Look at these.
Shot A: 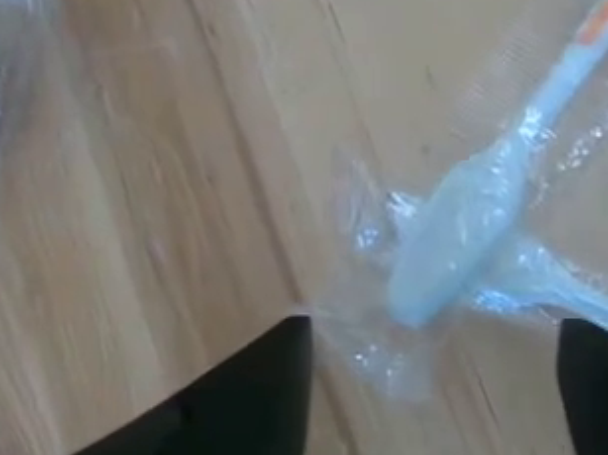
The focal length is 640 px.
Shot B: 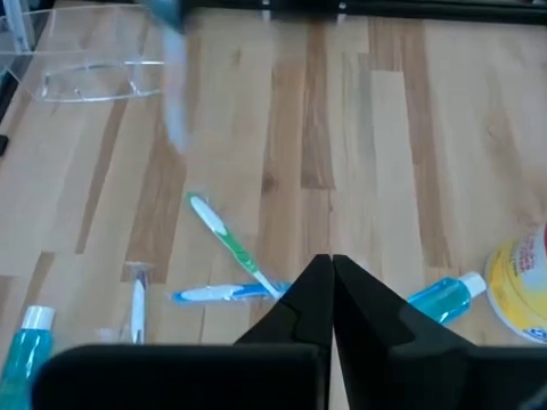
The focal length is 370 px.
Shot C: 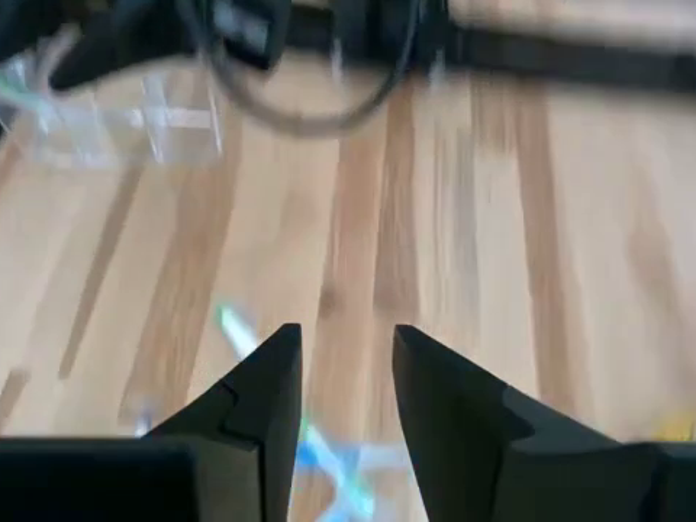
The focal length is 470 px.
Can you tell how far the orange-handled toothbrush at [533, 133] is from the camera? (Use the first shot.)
132 millimeters

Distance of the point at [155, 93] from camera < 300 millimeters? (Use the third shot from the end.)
Yes

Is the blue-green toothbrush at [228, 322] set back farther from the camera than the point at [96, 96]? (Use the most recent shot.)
No

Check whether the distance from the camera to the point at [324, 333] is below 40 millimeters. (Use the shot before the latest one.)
No

